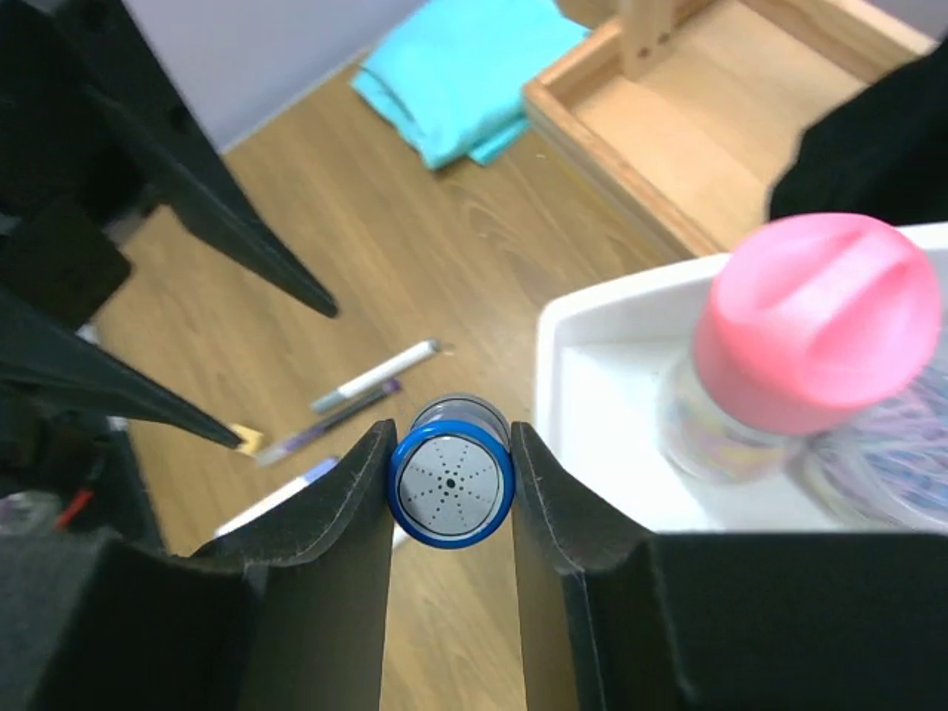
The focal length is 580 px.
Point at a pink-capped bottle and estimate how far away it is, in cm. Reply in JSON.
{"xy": [821, 317], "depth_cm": 10.6}
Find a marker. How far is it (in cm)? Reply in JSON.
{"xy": [425, 348], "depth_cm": 49.6}
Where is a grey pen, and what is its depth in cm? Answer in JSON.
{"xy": [291, 445], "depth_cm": 49.7}
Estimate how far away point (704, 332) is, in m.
0.14
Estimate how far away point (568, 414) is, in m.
0.24
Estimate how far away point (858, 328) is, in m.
0.11
